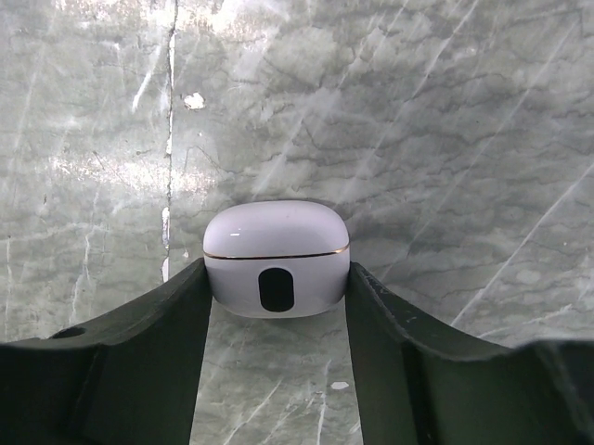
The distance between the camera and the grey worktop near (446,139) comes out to 5.2 inches.
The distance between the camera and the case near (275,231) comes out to 4.9 inches.
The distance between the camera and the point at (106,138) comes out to 5.3 inches.
